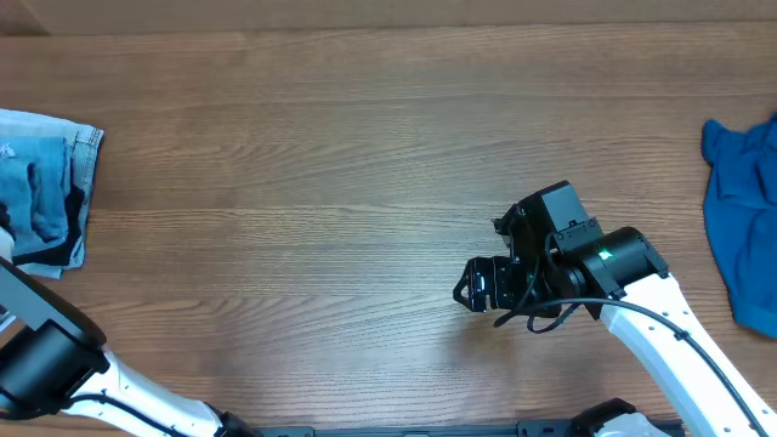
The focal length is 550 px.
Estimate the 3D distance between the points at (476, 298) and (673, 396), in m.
0.251
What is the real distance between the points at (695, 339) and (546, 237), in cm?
18.3
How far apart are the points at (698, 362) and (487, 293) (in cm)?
26.4
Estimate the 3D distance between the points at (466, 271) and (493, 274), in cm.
4.2
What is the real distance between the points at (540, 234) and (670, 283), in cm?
14.8
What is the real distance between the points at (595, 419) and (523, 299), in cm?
18.2
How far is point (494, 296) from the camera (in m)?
0.660
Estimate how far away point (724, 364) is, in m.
0.449
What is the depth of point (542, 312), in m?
0.691
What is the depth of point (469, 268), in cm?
68.7
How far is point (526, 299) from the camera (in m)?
0.657
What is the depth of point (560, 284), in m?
0.552
